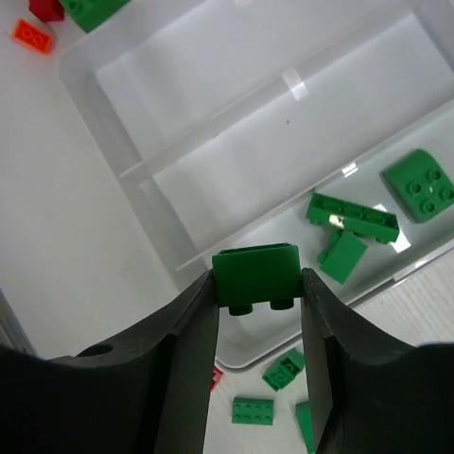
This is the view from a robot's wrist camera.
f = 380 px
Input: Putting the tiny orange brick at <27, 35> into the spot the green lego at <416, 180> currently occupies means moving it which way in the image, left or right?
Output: right
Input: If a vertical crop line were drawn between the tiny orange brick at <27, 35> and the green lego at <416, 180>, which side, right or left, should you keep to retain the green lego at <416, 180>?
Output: right
